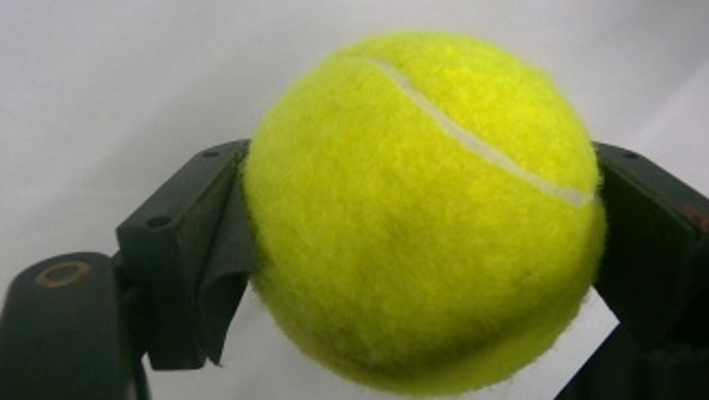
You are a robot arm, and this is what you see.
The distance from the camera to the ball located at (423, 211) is 0.068 meters.
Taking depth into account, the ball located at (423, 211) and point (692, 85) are 0.197 meters apart.
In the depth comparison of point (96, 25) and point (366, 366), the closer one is point (366, 366).
